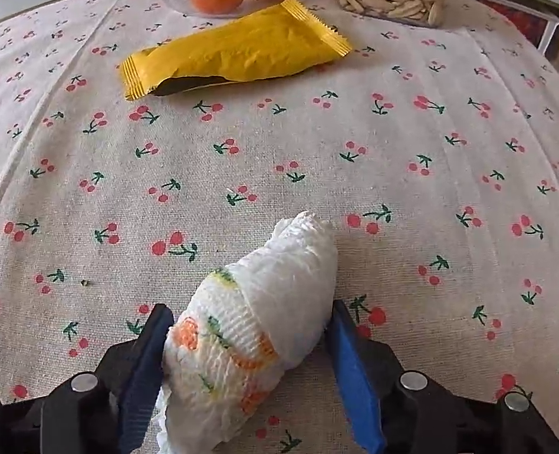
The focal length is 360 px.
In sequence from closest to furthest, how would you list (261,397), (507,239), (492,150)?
1. (261,397)
2. (507,239)
3. (492,150)

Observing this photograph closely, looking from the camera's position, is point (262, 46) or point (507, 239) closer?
point (507, 239)

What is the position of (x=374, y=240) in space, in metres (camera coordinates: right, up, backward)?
(0.038, -0.005, -0.142)

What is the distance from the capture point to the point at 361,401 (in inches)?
3.13

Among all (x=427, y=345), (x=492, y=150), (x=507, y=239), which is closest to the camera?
(x=427, y=345)

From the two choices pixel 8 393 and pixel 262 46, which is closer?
pixel 8 393

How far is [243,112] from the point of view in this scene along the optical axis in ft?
0.599

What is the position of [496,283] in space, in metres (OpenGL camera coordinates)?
(0.090, -0.023, -0.130)

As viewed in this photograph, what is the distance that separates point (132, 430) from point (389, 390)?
0.197 ft

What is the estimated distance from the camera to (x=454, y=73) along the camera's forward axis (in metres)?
0.204

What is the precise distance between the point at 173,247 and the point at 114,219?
1.29 inches

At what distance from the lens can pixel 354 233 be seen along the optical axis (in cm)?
14.4

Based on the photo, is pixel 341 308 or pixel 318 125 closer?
pixel 341 308

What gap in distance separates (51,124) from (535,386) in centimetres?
27.4

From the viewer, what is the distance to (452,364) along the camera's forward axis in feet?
0.375

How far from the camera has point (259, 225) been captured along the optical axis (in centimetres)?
14.6

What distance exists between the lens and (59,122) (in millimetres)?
178

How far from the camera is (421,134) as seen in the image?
173 millimetres

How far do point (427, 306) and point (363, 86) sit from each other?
0.127 m

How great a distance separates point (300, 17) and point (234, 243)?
0.167 m

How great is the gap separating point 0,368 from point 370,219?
0.166 m

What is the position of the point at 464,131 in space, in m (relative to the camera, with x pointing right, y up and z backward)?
(0.102, 0.052, -0.176)

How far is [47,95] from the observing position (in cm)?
19.1
